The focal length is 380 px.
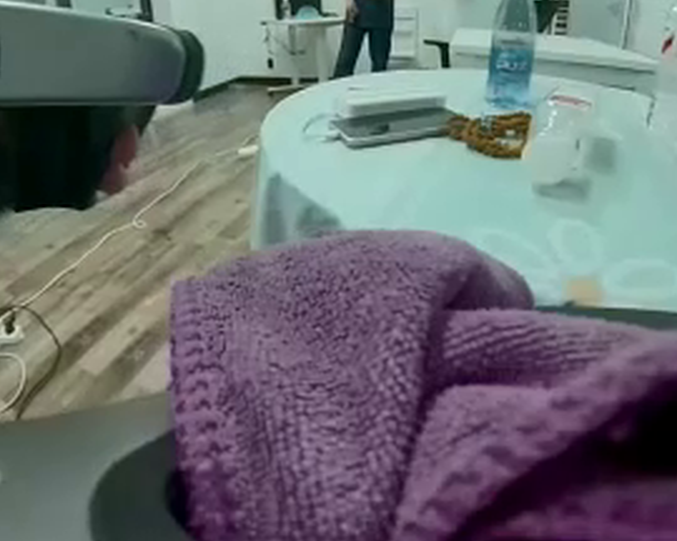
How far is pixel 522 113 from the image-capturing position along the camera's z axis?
40.5 cm

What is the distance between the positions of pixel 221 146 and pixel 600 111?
2.30m

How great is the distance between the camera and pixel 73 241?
1.54 meters

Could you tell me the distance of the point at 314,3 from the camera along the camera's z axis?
8.377 ft

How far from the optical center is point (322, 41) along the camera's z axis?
2.83m

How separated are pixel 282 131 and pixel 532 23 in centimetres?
40.8

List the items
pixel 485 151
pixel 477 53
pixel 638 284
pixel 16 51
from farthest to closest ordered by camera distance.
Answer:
1. pixel 477 53
2. pixel 485 151
3. pixel 638 284
4. pixel 16 51

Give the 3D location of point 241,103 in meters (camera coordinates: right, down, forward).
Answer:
(-0.931, -1.538, 3.233)

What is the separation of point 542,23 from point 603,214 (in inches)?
82.85

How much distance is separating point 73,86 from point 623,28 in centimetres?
184.1

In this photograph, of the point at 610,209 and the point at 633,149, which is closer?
the point at 610,209

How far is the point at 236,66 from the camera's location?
381.1 centimetres

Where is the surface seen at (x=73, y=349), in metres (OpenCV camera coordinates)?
(-0.827, 0.285, 1.083)

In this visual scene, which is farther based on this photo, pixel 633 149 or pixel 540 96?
pixel 540 96

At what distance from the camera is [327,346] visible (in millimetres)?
75

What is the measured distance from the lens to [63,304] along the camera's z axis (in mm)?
1234

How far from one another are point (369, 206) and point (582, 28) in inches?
93.87

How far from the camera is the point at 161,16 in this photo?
9.247 feet

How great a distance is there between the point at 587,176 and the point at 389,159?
199 millimetres

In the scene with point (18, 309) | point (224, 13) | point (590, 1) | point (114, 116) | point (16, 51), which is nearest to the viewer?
point (16, 51)

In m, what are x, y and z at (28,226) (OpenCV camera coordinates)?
(-1.597, -0.143, 1.638)

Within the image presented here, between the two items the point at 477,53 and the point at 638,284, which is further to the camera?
the point at 477,53

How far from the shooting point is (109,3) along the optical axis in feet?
8.03
